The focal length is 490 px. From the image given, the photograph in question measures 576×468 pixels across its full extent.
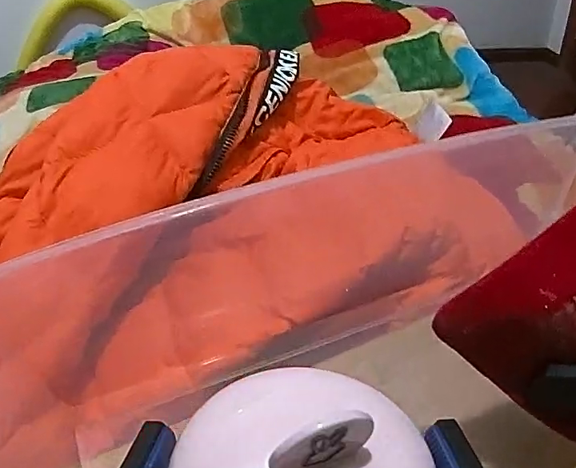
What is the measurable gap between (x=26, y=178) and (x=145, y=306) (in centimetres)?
16.7

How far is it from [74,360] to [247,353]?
0.07 m

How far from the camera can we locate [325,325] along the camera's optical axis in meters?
0.20

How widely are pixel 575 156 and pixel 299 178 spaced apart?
0.14 m

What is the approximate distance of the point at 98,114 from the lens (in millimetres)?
258

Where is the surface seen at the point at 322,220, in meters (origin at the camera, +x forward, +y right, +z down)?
(0.162, 0.011, -0.005)

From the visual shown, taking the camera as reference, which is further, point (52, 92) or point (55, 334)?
point (52, 92)

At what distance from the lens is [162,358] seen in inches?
6.78

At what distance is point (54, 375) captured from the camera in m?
0.15

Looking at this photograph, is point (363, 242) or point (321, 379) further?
point (363, 242)

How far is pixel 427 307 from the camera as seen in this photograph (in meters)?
0.21

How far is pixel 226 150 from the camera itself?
271 millimetres

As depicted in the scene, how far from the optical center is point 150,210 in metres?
0.23

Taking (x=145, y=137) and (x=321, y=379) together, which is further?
(x=145, y=137)

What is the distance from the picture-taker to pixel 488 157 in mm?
175

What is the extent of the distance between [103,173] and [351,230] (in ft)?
0.44

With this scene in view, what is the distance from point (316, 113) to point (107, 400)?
0.795ft

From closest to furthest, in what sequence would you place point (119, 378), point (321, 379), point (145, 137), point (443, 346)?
point (321, 379) → point (119, 378) → point (443, 346) → point (145, 137)

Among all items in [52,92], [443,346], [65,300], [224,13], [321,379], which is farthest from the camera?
[224,13]

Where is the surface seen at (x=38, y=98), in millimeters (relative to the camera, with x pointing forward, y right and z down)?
(638, -362, -210)

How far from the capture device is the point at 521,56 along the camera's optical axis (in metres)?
2.19

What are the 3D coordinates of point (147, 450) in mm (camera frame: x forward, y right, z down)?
(94, -30, 45)

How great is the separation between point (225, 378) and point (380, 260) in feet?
0.25
